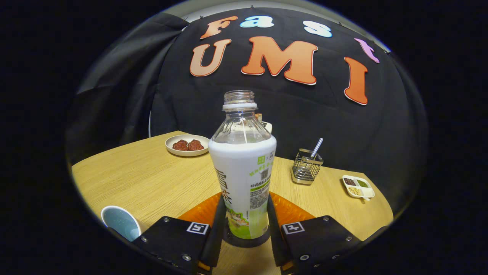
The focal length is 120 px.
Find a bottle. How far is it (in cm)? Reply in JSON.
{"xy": [244, 168], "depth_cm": 8.4}
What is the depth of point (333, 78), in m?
0.34
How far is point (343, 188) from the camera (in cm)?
25.4
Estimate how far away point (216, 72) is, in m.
0.48
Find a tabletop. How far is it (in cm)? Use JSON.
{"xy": [152, 179], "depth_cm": 20.1}
